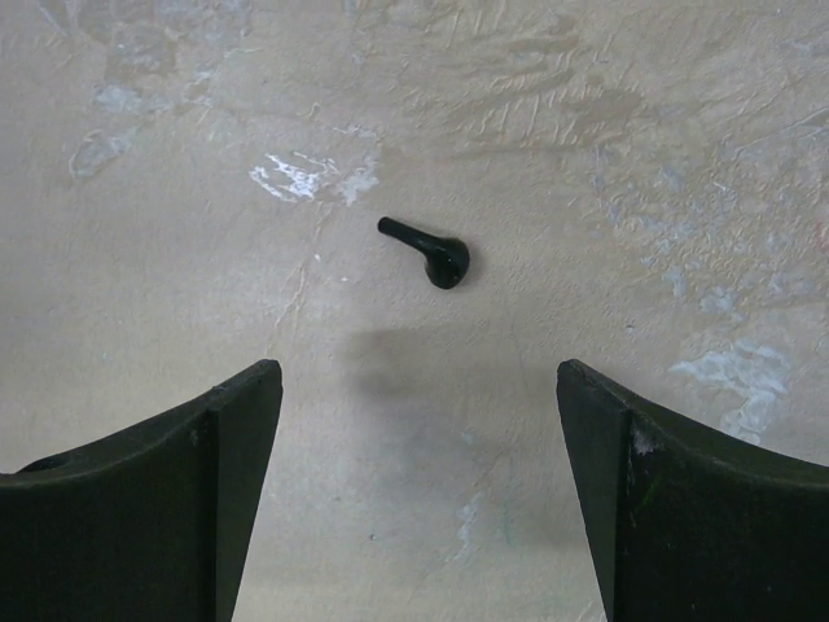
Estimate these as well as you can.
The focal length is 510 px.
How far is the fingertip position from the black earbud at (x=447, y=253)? 37 millimeters
